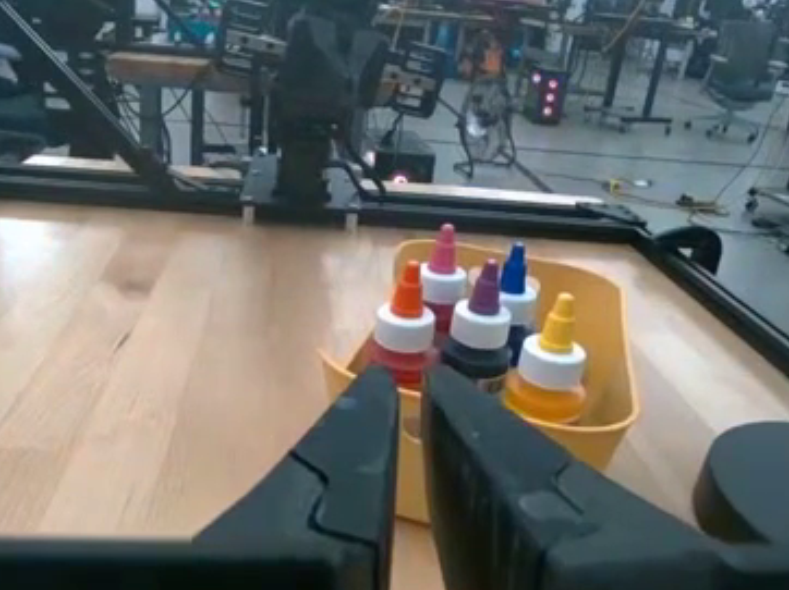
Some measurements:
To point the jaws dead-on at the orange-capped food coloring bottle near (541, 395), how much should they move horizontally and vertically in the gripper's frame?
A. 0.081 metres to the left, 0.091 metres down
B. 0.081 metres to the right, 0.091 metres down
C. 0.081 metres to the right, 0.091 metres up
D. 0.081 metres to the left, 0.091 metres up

B

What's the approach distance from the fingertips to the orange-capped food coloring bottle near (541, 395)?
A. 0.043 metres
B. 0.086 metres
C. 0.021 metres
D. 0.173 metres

D

